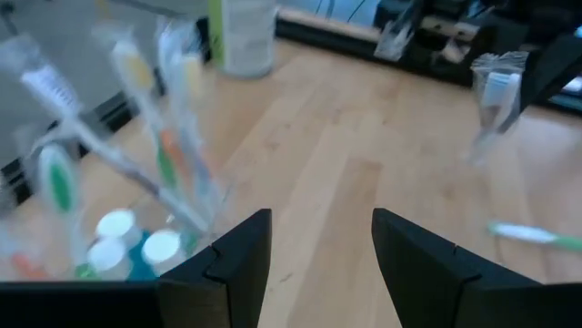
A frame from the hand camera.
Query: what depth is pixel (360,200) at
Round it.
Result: Around 35 centimeters.
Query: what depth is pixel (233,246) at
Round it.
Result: Around 7 centimeters.
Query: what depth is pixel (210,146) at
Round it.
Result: Around 39 centimeters.
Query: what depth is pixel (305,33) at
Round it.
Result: Around 62 centimeters.
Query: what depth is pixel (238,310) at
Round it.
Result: Around 7 centimeters.
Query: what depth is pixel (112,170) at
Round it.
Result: Around 34 centimeters.
